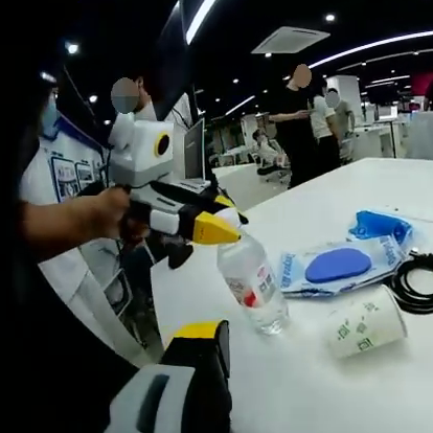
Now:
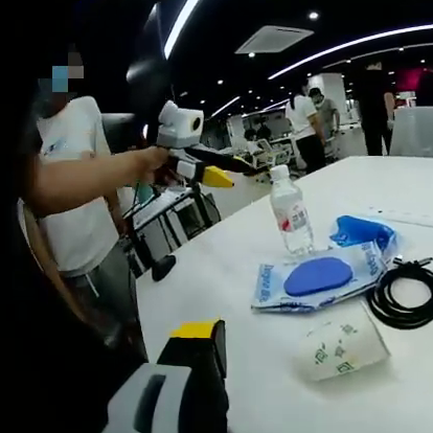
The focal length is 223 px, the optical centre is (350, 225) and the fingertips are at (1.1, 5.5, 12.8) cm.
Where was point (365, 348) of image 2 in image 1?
[385, 326]
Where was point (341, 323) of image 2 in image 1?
[363, 302]
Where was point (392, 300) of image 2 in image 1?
[408, 288]
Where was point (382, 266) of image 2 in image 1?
[400, 257]
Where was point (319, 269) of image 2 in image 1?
[339, 258]
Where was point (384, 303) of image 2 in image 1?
[401, 290]
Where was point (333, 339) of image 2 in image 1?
[355, 316]
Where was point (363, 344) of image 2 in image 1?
[384, 322]
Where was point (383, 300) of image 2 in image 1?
[400, 287]
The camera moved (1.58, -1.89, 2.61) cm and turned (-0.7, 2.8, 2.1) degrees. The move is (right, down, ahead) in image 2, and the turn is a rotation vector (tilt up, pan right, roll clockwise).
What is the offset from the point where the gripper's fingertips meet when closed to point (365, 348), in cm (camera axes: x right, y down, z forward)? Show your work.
Match in image 1: (385, 326)
Lens distortion: too large to triangulate
Depth by eye ≈ 19.3 cm
Right of the camera ≈ 1.5 cm
Down from the camera ≈ 12.0 cm
Offset = (right, down, depth) - fingertips = (1.5, 12.0, 19.3) - (1.1, 5.5, 12.8) = (0.4, 6.5, 6.5) cm
Between the fingers? no
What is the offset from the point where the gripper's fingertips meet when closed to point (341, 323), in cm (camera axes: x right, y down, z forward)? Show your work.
Match in image 1: (363, 302)
Lens distortion: too large to triangulate
Depth by eye ≈ 21.3 cm
Right of the camera ≈ -0.9 cm
Down from the camera ≈ 10.1 cm
Offset = (right, down, depth) - fingertips = (-0.9, 10.1, 21.3) - (1.1, 5.5, 12.8) = (-2.0, 4.6, 8.5) cm
Between the fingers? no
